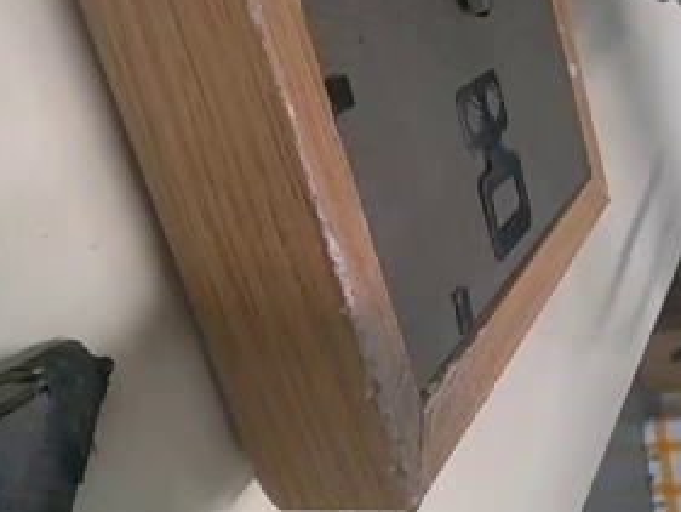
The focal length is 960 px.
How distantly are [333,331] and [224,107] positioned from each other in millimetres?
26

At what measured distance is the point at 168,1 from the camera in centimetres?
9.9

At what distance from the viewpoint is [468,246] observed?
0.449 feet

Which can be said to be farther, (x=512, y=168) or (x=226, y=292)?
(x=512, y=168)

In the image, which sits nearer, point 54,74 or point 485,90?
point 54,74

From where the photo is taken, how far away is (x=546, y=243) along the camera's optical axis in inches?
6.85

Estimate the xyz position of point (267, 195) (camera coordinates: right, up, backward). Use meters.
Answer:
(-0.008, 0.006, -0.102)

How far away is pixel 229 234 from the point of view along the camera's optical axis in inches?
4.16

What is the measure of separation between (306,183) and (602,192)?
0.424 feet

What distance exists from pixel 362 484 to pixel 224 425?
0.019 metres

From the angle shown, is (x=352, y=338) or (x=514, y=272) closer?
(x=352, y=338)

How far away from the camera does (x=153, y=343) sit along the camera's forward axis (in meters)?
0.110

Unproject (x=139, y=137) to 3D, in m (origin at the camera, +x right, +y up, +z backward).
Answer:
(-0.022, 0.013, -0.106)

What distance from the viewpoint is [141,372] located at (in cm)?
10.8

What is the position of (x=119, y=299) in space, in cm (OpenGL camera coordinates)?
(-2.4, -0.5, -10.6)

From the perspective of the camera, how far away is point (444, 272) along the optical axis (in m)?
0.126

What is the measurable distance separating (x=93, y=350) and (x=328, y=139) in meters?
0.034

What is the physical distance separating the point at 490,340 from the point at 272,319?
45 mm

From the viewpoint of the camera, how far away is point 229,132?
10.2 centimetres

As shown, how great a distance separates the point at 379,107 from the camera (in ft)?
0.381
